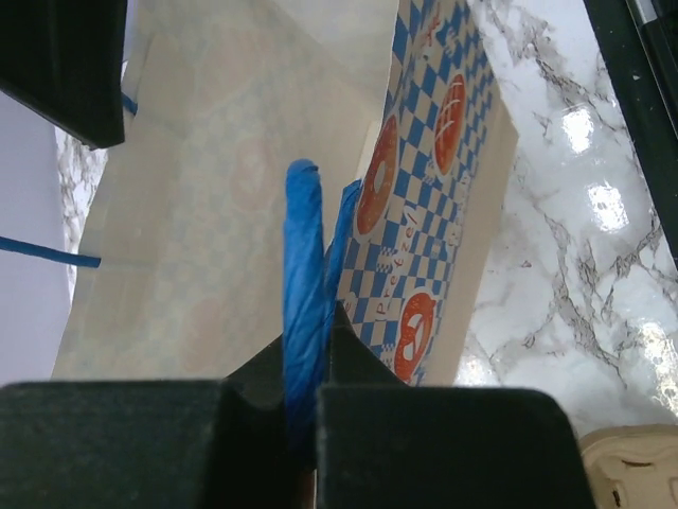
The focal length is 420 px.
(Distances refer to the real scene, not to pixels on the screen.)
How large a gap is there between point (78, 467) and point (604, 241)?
1.343 ft

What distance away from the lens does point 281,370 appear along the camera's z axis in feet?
0.281

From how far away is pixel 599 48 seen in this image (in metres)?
0.371

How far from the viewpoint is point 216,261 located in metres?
0.284

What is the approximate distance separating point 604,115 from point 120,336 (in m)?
0.417

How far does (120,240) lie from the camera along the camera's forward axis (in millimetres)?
222

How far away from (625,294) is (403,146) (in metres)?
0.302

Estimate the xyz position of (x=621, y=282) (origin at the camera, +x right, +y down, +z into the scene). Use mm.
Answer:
(237, 20, 348)

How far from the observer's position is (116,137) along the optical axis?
7.05 inches

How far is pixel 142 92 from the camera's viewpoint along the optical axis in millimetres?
213

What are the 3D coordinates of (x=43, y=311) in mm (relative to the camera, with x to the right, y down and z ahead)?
(-411, 71, 566)

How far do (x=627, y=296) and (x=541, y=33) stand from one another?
0.832ft

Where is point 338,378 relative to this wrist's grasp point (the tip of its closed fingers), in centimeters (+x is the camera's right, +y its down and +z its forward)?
(0.6, 0.5, -6.8)

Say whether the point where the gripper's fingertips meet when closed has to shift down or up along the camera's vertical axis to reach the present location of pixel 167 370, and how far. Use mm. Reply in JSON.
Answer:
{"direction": "down", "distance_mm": 51}

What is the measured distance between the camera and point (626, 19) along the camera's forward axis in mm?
364

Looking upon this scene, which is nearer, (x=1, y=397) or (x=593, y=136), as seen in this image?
(x=1, y=397)

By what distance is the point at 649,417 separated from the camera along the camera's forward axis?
0.333 meters

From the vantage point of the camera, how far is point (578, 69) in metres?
0.374

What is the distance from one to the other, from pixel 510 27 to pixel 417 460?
46.8 centimetres

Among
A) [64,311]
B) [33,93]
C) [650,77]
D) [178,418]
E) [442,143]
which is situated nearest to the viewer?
[178,418]

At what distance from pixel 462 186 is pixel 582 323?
0.222 meters

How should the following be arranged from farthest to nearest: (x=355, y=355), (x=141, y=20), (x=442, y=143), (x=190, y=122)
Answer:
1. (x=190, y=122)
2. (x=141, y=20)
3. (x=442, y=143)
4. (x=355, y=355)

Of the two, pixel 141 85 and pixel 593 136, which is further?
pixel 593 136

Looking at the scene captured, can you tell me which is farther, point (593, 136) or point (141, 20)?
point (593, 136)

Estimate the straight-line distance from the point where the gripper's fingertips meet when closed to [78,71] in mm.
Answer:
126

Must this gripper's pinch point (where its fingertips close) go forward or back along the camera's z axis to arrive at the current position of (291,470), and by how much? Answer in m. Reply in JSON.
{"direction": "back", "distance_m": 0.087}

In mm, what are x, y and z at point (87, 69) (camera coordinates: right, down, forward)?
(-95, -71, 153)
